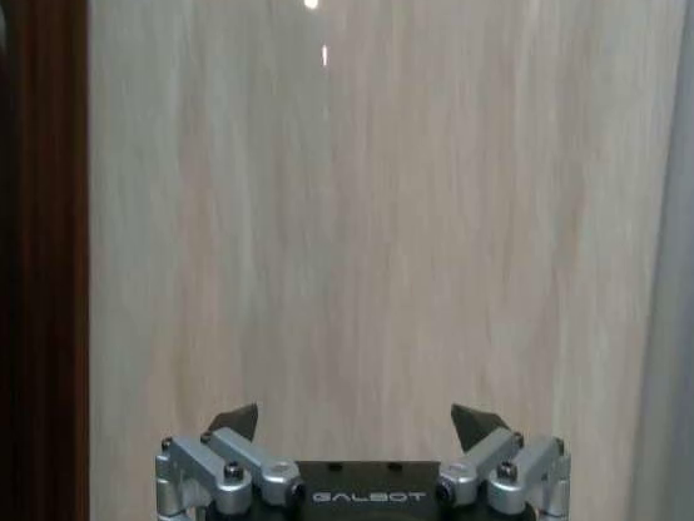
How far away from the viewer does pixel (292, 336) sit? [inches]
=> About 12.0 in
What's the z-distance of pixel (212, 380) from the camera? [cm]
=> About 30.7 cm
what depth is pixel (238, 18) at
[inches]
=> About 11.8 in
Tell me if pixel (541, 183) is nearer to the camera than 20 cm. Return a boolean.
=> False
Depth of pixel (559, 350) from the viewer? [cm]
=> About 29.9 cm
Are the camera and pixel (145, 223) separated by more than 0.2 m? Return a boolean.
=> True
